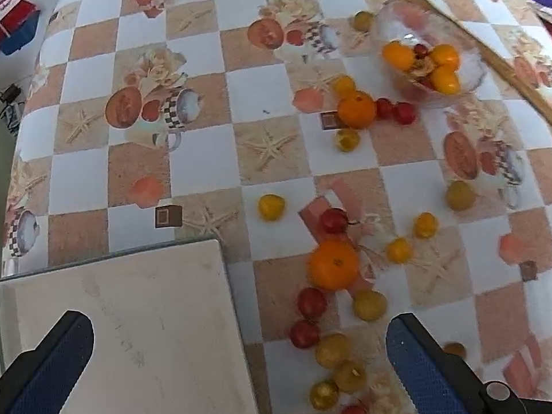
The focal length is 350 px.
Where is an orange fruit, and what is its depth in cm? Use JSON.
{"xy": [334, 261], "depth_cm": 25.0}
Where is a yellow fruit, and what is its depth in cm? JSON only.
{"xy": [369, 306], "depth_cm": 24.8}
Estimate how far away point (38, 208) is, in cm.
31.3
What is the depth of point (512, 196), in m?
0.28
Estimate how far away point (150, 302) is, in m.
0.28
